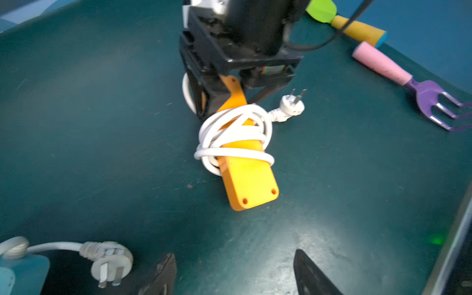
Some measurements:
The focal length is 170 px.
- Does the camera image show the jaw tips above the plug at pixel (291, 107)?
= no
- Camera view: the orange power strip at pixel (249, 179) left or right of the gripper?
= right
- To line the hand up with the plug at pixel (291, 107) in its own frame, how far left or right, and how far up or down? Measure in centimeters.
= right: 8.1; up: 4.4
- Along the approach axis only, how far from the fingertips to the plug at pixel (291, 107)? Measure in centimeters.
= 17.4
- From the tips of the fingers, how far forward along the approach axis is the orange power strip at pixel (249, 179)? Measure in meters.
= 0.086
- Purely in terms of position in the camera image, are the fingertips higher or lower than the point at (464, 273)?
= higher
